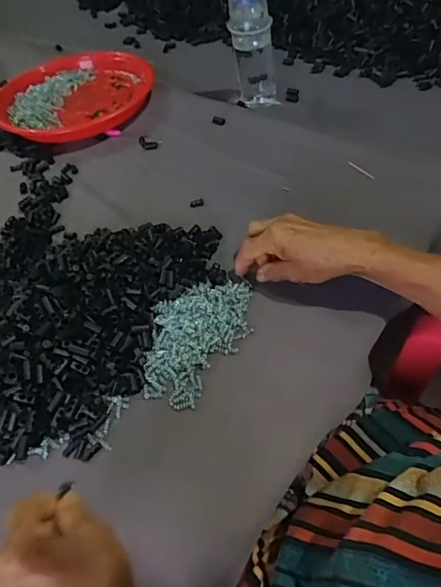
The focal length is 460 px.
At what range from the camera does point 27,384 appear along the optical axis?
43.1 centimetres

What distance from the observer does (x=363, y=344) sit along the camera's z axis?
45.6 centimetres

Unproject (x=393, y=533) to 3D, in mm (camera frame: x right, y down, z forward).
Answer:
(118, 163, 311)

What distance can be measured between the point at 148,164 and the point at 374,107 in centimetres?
36.3

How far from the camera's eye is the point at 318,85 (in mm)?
746

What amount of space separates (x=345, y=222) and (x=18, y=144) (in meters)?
0.505

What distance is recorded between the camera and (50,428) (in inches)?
16.64

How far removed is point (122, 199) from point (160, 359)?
266 millimetres

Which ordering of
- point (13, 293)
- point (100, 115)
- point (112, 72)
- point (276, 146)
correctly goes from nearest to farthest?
point (13, 293), point (276, 146), point (100, 115), point (112, 72)

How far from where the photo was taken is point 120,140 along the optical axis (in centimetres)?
69.6

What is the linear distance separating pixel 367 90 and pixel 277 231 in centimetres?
43.8

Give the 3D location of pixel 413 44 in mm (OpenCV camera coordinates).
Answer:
(313, -405, 711)

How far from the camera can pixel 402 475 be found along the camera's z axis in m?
0.345

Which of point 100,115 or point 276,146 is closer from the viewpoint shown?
point 276,146

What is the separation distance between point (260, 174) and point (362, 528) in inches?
16.98

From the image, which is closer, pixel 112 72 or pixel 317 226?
pixel 317 226

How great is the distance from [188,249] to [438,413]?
0.327 meters

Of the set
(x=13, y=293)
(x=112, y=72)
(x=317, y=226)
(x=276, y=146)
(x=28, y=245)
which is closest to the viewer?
(x=317, y=226)

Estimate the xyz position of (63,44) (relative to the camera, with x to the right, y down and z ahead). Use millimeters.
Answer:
(-324, -518, 963)

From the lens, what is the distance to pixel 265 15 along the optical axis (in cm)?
63.1

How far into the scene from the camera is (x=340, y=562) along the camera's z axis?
0.330 metres

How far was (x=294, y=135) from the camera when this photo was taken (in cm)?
64.0

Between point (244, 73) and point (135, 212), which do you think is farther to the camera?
point (244, 73)
